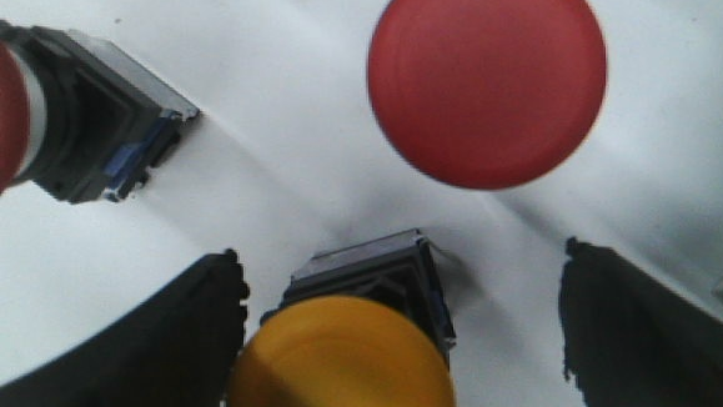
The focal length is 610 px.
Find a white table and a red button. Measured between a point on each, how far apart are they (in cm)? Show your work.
White table: pixel (699, 65), depth: about 16.8 cm
Red button: pixel (487, 68), depth: about 9.6 cm
Difference across the image: about 6.8 cm
Depth difference = 16.8 - 9.6 = 7.2 cm
Straight-line distance = sqrt(difference across the image^2 + depth difference^2) = sqrt(6.8^2 + 7.2^2) = 9.9 cm
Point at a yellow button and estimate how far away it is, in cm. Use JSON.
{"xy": [340, 387], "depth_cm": 9.9}
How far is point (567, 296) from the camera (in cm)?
12.5
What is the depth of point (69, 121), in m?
0.12
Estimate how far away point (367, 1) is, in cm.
17.1
